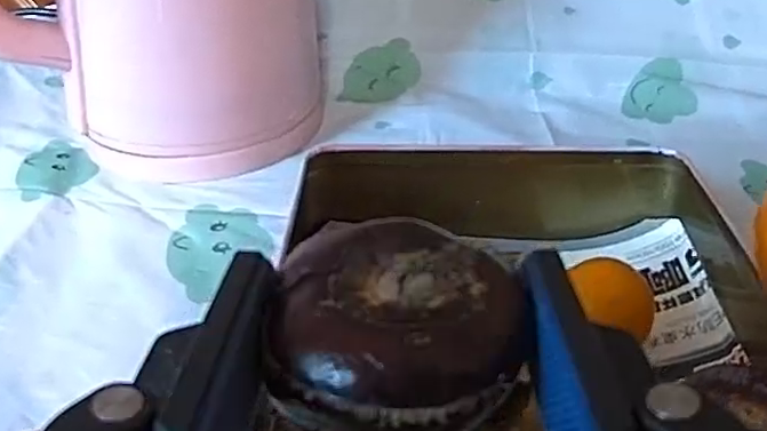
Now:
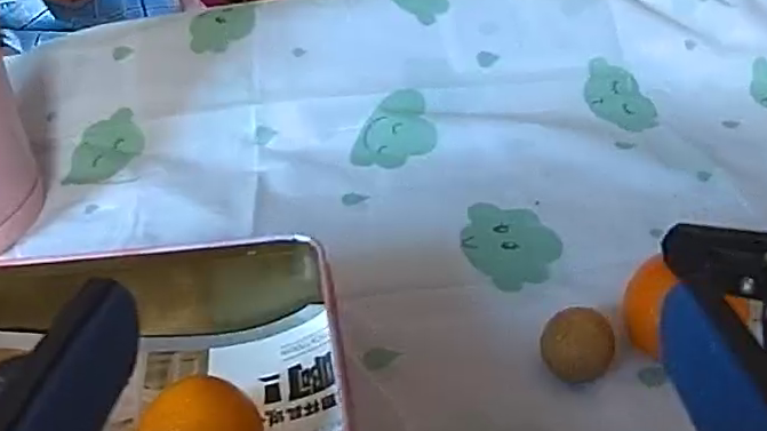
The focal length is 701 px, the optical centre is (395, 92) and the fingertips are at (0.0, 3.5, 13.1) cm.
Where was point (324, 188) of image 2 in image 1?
[605, 132]
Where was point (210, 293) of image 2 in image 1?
[541, 203]
